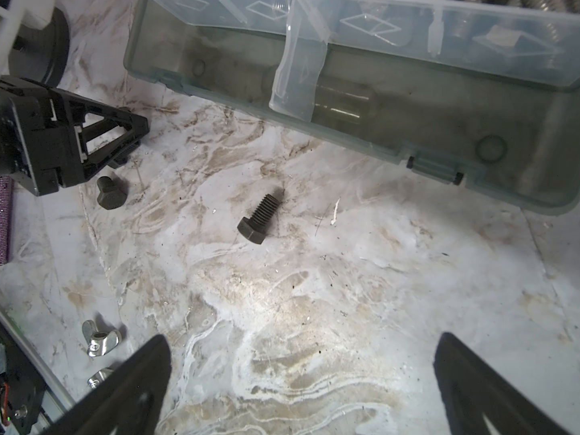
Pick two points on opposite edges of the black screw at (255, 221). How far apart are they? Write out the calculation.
Physical size: about 3.5 cm
Edges: (247, 238), (269, 194)
Size in pixels = sqrt((269 - 247)^2 + (238 - 194)^2) = 49 px
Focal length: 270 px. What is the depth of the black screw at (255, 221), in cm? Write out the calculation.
Distance = focal length * physical size / size in pixels = 270 * 3.5 / 49 = 19.3 cm
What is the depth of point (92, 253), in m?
0.305
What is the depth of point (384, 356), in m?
0.178
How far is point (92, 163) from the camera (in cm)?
22.6
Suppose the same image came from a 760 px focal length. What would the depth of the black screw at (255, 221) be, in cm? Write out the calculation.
Distance = focal length * physical size / size in pixels = 760 * 3.5 / 49 = 54.3 cm
